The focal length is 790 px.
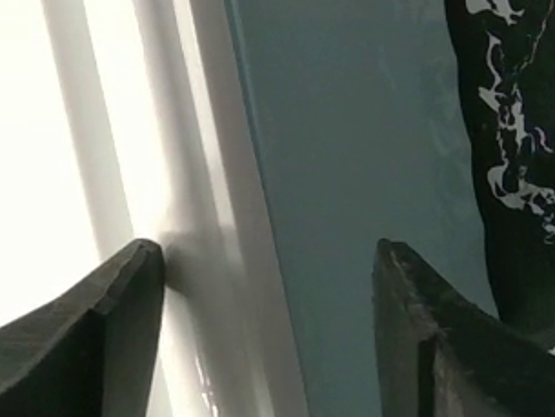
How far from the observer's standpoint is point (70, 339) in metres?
0.096

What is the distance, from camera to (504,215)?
0.276 metres

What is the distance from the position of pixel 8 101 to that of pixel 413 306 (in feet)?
0.371

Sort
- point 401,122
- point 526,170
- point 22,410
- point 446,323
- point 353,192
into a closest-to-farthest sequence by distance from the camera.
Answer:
point 22,410 < point 446,323 < point 353,192 < point 401,122 < point 526,170

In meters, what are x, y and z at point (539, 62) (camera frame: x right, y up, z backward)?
(0.087, 0.048, -0.255)

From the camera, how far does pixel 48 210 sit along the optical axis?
177 mm

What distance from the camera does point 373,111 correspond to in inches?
8.35

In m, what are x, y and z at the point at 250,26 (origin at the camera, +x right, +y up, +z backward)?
(-0.006, 0.038, -0.164)

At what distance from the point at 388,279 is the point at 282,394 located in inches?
1.79

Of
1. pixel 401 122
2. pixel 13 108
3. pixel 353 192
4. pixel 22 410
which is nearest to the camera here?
pixel 22 410

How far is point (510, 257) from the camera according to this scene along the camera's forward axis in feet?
0.914

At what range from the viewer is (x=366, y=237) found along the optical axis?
0.662 feet

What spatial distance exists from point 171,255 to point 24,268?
0.173ft

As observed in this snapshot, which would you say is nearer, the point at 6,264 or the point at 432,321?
the point at 432,321

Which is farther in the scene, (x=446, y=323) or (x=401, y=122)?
(x=401, y=122)

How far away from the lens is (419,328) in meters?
0.099

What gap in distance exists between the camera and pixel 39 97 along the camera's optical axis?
170 millimetres

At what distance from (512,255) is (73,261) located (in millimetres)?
164

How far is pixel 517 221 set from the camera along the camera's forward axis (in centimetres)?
27.3

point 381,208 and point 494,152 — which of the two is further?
point 494,152

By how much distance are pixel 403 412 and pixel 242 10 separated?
0.088m

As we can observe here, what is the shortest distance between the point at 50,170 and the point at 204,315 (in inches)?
1.92

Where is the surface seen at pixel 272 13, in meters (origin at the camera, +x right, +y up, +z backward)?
(-0.001, 0.043, -0.172)
